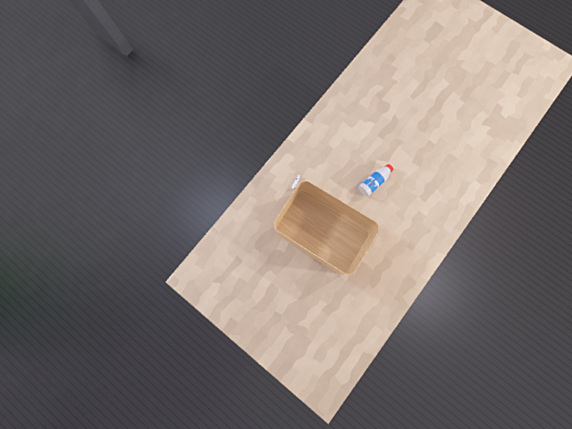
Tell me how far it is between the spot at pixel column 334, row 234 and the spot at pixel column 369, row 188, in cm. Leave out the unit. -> 19.6
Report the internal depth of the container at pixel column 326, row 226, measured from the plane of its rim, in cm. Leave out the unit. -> 12.1
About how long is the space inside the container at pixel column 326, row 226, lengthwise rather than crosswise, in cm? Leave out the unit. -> 28.2
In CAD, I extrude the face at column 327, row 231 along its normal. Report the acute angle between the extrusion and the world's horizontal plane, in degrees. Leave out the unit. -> 90
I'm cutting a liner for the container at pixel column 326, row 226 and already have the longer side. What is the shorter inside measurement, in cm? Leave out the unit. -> 18.2
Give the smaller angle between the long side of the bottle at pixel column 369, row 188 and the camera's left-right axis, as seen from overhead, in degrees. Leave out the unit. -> 41
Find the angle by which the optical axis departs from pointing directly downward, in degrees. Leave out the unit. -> 10
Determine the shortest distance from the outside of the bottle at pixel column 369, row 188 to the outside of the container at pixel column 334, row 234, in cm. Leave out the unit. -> 9.1
